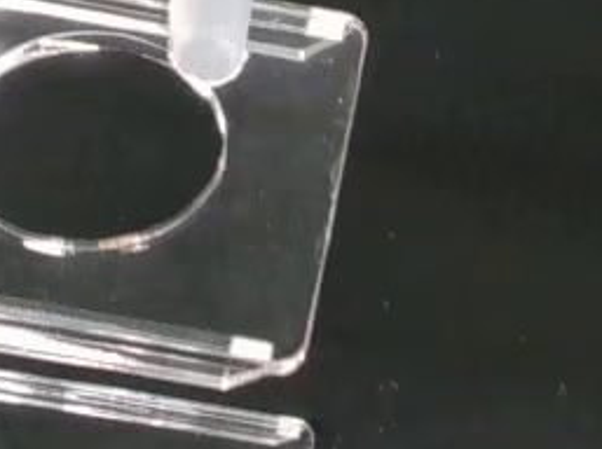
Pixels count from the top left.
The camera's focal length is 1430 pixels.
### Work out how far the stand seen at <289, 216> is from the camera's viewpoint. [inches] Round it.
Around 9 in

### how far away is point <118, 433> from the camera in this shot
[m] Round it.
Around 0.41 m

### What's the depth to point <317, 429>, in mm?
Around 422 mm

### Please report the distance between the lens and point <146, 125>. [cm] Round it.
Around 48 cm

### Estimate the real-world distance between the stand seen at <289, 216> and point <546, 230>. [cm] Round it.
Around 25 cm

